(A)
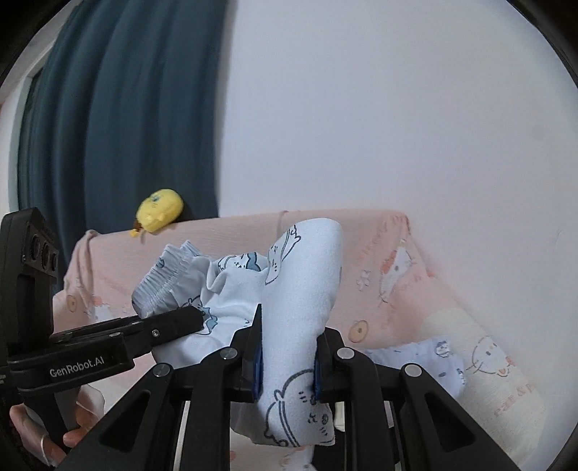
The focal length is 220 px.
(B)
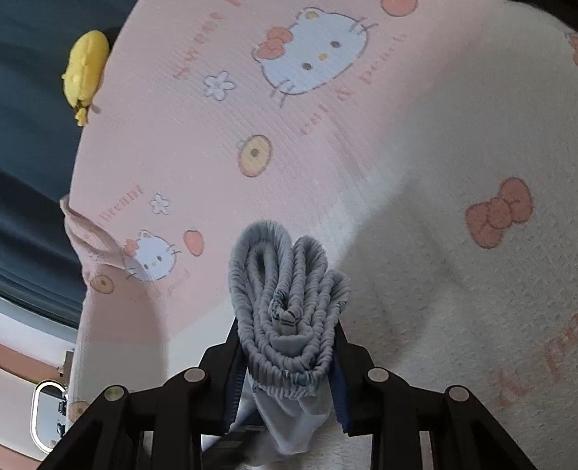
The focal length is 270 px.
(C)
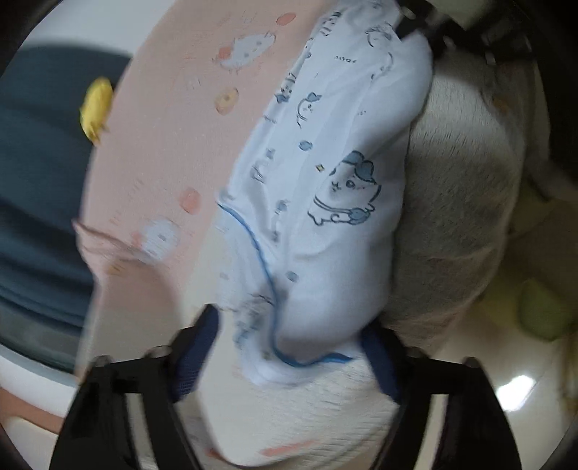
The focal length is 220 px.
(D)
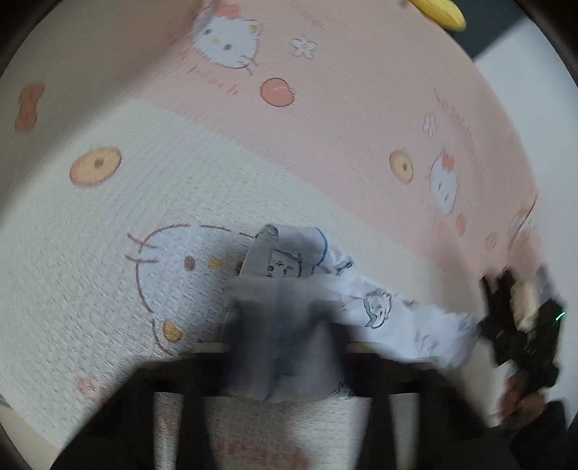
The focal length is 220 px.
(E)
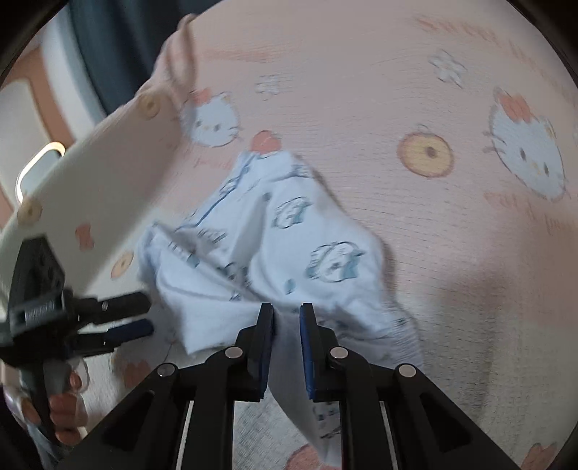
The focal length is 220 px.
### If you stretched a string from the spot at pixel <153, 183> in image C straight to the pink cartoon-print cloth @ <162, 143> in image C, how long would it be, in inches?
4.7 inches

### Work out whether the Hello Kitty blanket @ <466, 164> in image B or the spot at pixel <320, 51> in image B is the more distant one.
Farther: the spot at pixel <320, 51> in image B

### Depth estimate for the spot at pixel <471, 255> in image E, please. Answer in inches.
Around 6.9 inches.

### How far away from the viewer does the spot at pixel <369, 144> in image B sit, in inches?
11.2 inches, roughly.

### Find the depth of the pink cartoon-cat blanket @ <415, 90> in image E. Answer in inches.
That's 8.4 inches.

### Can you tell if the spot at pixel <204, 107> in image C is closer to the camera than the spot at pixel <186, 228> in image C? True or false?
True.

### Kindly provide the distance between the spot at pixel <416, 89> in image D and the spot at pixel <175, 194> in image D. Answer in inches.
It's about 19.8 inches.

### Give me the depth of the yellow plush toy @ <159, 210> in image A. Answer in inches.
25.9 inches, roughly.

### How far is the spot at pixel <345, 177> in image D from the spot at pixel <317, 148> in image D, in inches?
~2.5 inches

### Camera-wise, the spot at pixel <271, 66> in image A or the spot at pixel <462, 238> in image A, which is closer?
I'd say the spot at pixel <462, 238> in image A.

